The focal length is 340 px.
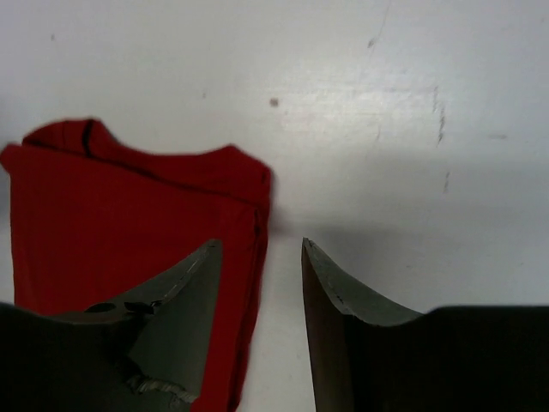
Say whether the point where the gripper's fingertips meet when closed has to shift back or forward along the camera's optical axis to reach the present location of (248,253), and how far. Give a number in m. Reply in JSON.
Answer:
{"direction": "forward", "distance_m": 0.094}

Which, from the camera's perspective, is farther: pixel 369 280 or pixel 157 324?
pixel 369 280

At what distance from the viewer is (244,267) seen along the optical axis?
24.6 centimetres

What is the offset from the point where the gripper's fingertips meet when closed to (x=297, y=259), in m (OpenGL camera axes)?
(0.023, -0.020, -0.106)

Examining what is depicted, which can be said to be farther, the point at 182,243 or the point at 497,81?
the point at 182,243

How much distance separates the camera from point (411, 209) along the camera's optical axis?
0.23m

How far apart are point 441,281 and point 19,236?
0.34 m

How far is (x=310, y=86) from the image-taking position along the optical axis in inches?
9.02

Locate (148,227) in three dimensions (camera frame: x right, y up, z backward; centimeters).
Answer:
(-9.6, -1.2, -25.6)

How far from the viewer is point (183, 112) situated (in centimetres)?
26.1

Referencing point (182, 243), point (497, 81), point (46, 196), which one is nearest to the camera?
point (497, 81)

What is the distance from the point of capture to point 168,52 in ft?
0.84

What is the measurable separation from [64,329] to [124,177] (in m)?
0.23

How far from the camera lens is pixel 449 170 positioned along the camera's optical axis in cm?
21.4

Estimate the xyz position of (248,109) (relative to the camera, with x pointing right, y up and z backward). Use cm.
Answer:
(-1.9, 7.4, -24.5)

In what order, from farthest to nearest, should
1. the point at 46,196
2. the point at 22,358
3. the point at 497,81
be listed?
the point at 46,196 → the point at 497,81 → the point at 22,358

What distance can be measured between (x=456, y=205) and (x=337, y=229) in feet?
0.26

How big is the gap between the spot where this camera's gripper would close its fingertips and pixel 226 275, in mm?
110

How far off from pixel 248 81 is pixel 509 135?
0.567 ft

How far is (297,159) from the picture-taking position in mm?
241

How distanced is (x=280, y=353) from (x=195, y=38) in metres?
0.25

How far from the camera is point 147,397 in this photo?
0.231 ft

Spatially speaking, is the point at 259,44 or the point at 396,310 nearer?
the point at 396,310

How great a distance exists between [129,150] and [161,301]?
231mm

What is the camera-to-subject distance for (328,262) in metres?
0.12

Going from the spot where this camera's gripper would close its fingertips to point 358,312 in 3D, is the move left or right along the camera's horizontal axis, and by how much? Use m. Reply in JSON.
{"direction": "right", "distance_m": 0.024}

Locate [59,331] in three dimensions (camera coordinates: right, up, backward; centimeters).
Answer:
(-2.7, -1.5, -4.2)
